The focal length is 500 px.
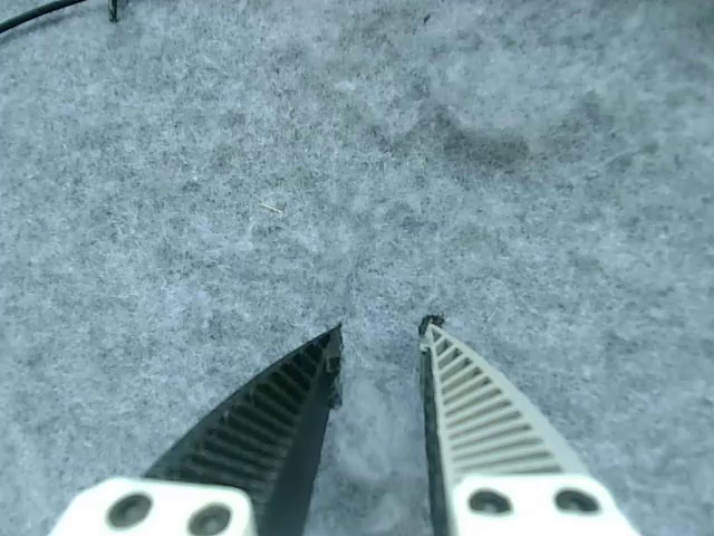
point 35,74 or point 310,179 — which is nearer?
point 310,179

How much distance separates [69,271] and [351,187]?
0.092 meters

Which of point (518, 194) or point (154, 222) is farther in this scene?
point (154, 222)

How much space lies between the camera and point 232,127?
144 mm

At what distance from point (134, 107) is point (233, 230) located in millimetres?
50

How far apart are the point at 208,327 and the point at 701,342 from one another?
4.88 inches

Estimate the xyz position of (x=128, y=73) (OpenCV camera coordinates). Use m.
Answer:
(-0.068, -0.058, 0.152)

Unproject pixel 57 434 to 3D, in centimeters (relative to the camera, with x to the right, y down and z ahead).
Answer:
(-9.2, 5.2, 15.6)

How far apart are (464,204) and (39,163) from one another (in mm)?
132

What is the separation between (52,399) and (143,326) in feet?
0.129

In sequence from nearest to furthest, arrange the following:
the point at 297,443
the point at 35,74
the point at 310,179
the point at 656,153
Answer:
the point at 297,443, the point at 656,153, the point at 310,179, the point at 35,74

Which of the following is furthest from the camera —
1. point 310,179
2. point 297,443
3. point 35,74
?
point 35,74

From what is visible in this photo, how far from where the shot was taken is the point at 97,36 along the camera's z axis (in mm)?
155

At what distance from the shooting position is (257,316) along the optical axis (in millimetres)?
141

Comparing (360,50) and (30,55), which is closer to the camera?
(360,50)

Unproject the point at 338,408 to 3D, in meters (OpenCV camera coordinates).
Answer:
(-0.005, 0.037, 0.134)

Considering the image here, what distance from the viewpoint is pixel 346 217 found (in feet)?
0.443

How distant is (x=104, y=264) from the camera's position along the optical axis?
15.3cm

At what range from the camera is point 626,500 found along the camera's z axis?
117 millimetres

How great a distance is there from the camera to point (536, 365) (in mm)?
123

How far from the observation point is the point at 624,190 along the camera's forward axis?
0.391 ft

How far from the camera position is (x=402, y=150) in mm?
132

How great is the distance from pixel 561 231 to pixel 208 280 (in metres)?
0.095
